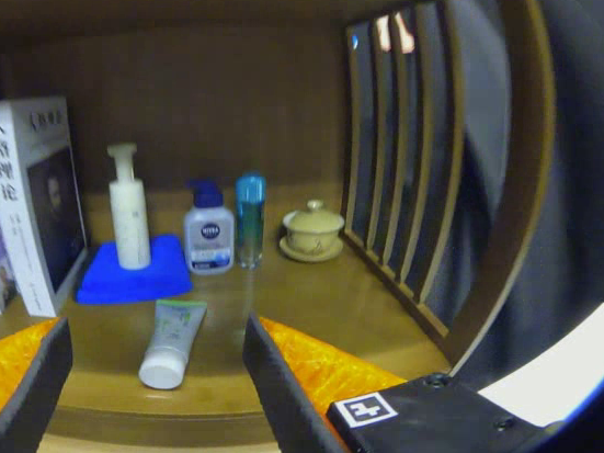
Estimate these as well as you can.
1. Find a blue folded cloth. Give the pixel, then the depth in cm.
(135, 281), 38.0 centimetres
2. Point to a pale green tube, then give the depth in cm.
(171, 341), 28.0 centimetres
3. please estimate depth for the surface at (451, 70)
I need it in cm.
27.7 centimetres
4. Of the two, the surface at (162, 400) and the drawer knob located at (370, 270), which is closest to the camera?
I can't tell, because I don't see any drawer knob.
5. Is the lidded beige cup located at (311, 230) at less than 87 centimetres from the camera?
yes
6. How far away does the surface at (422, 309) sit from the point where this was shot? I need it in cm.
37.3 centimetres
